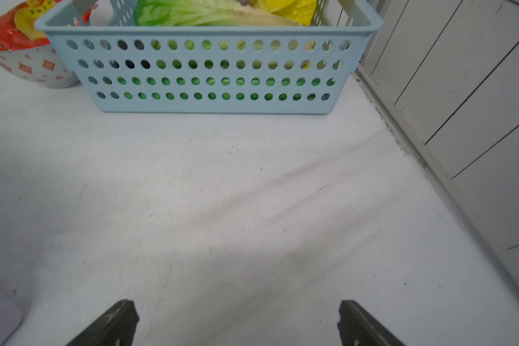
Operator: What is the light blue perforated basket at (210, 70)'s position relative to the fingertips, in the tool frame? Measure in centimetres. No need to be exact.
Robot: Left by 3 cm; up by 9 cm; forward by 17 cm
Operator: What is the small red-orange snack packet's position relative to the fingertips, in the tool frame? Measure in centimetres. No need to be exact.
Robot: Left by 25 cm; up by 13 cm; forward by 22 cm
Operator: What is the patterned bowl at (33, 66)'s position relative to the fingertips, in the tool frame? Measure in centimetres. No need to be exact.
Robot: Left by 22 cm; up by 10 cm; forward by 19 cm
